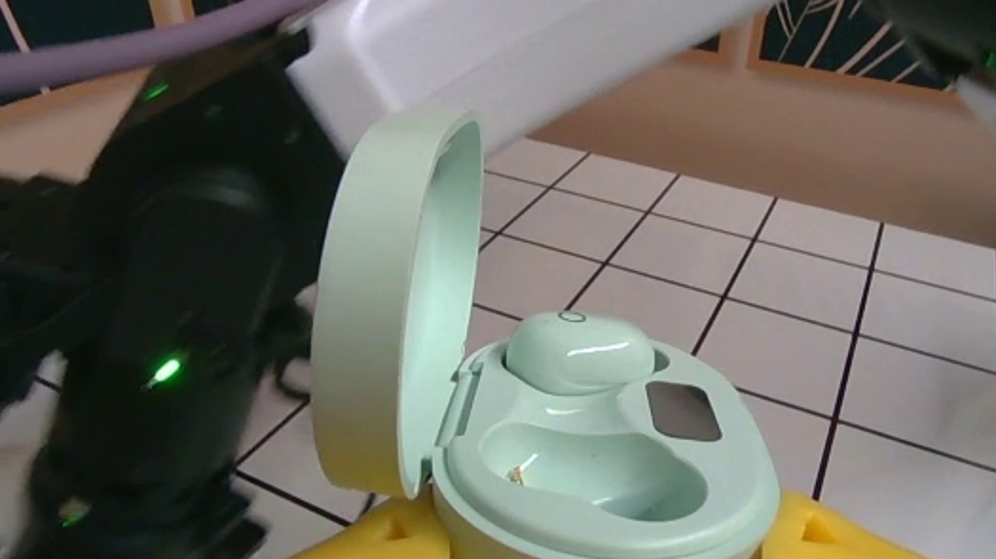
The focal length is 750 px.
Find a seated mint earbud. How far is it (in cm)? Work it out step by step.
Position in the image: (562, 351)
Edge pixels: (505, 354), (653, 354)
Apparent size = 653 − 505 = 148 px
True size ≈ 2.1 cm
Depth = focal length × true size ÷ apparent size = 750 × 2.1 ÷ 148 = 10.6 cm
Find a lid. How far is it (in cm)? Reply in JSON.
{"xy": [399, 260], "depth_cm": 6.3}
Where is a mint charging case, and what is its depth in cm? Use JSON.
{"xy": [638, 544], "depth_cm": 7.0}
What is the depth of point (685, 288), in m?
0.589
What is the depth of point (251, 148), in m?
0.178
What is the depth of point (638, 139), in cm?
83.0
